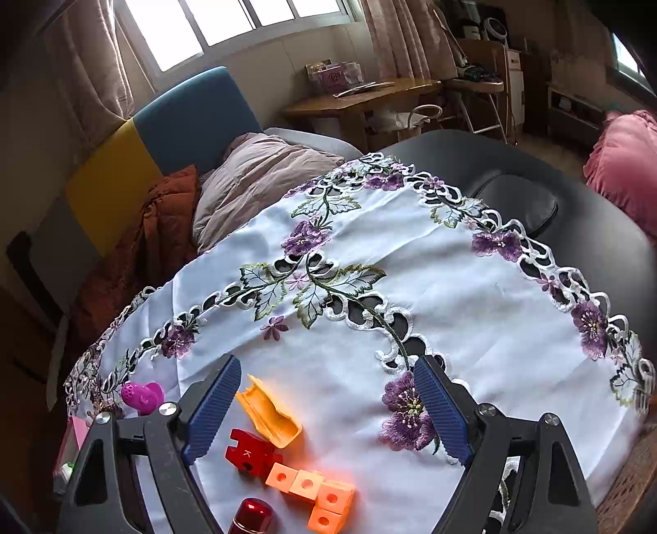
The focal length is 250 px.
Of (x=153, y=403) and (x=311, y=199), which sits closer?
(x=153, y=403)

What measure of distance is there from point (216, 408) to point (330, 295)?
178 mm

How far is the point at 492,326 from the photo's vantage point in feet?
0.578

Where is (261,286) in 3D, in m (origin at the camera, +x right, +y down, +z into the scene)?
(-0.077, -0.001, 0.288)

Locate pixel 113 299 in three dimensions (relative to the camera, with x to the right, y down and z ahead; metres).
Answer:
(-0.572, 0.033, 0.498)

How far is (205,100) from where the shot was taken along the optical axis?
0.606 metres

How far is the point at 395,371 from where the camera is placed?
0.605ft

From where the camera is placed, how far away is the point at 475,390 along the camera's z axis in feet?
0.498

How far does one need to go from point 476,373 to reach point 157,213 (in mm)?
678

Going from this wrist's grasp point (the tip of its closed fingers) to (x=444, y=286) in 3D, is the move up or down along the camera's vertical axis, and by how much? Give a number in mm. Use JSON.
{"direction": "up", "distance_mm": 37}

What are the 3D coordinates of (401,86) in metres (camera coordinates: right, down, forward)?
(0.285, -0.769, 0.706)

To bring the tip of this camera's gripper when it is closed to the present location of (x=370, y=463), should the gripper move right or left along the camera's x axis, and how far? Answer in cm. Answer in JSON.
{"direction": "right", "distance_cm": 3.0}

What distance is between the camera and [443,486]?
11.7cm

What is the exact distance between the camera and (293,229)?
1.099 feet

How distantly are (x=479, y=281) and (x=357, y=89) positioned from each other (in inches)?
36.22

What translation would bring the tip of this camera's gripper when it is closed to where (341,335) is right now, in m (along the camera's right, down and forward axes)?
(0.011, 0.006, 0.091)

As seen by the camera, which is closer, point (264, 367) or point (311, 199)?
point (264, 367)

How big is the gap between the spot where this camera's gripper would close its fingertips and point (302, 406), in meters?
0.089

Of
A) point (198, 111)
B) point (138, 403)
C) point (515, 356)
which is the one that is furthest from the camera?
point (198, 111)

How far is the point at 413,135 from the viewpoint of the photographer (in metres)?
0.782

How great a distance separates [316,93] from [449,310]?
48.92 inches

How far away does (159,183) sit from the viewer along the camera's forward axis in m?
0.549

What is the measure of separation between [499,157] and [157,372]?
615mm

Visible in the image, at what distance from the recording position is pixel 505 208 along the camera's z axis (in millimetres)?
248

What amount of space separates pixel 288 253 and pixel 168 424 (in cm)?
25.9

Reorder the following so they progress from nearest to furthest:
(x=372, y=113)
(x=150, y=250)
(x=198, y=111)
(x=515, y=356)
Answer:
(x=515, y=356) < (x=150, y=250) < (x=198, y=111) < (x=372, y=113)

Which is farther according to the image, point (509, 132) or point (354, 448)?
point (509, 132)
